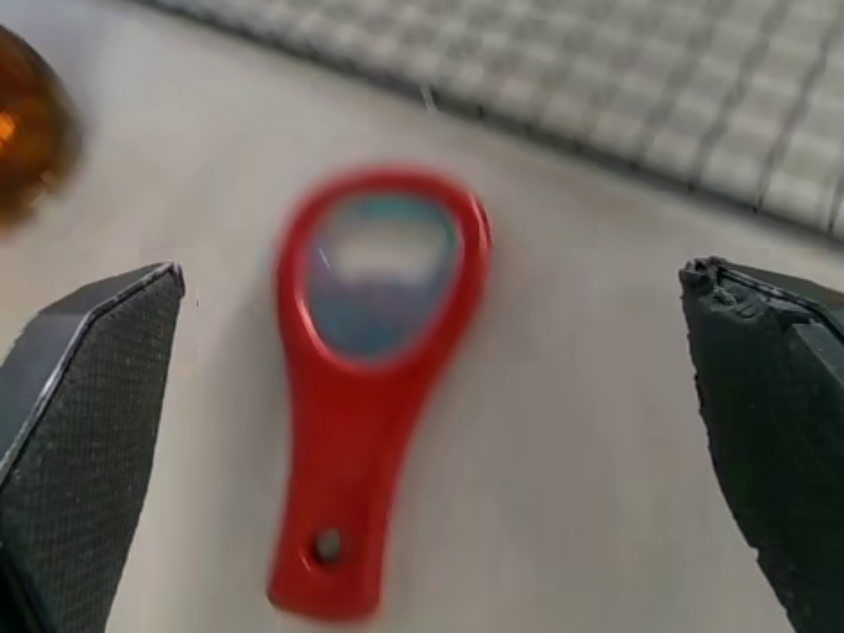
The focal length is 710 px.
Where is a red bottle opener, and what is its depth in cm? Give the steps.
Pixel: (363, 374)
Endpoints: (271, 603), (416, 170)
Apparent size = √((416 − 271)² + (603 − 170)²) = 457 px
True size ≈ 9.0 cm
Depth = focal length × true size / apparent size = 710 × 9.0 / 457 = 14.0 cm
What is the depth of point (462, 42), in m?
0.18
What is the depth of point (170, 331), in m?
0.10
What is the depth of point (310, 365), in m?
0.14
